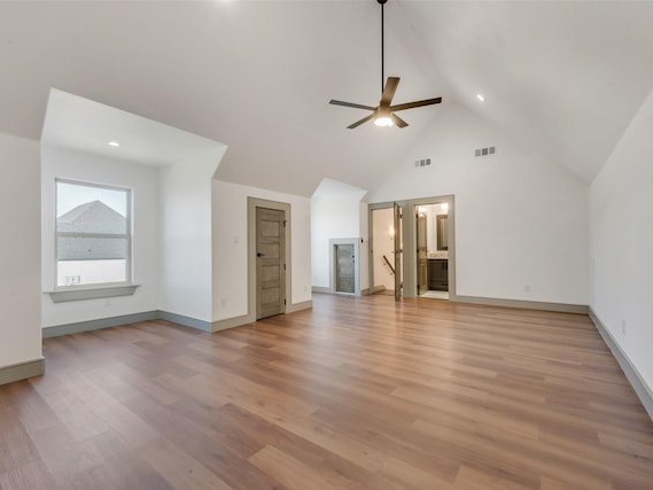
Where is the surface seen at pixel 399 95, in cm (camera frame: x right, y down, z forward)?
(130, -261, 518)

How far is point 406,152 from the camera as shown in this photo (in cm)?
709

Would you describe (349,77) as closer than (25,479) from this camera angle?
No

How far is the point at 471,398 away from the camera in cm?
238

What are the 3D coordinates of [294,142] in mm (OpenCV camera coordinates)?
(-495, -1620, 4777)

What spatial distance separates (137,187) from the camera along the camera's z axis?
18.1 feet

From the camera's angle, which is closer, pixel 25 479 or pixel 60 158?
pixel 25 479

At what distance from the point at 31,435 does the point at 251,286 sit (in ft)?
10.5

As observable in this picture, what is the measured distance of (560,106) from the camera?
294 cm

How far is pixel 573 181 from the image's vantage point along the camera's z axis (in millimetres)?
5201

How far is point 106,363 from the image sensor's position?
3.48 metres

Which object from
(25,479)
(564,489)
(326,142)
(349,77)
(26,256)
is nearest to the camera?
(564,489)

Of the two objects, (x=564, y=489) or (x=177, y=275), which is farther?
(x=177, y=275)

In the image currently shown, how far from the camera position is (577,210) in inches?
203

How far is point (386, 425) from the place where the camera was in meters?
2.06

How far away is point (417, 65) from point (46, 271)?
6454 mm

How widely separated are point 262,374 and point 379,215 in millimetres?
6027

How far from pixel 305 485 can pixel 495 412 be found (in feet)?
4.90

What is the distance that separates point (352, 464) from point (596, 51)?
308 cm

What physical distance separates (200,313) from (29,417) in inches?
97.0

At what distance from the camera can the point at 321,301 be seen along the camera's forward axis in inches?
279

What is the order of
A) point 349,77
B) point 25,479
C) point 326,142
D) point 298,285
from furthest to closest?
point 298,285 > point 326,142 > point 349,77 > point 25,479

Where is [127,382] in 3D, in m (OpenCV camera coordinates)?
(-1.87, 1.30, 2.93)
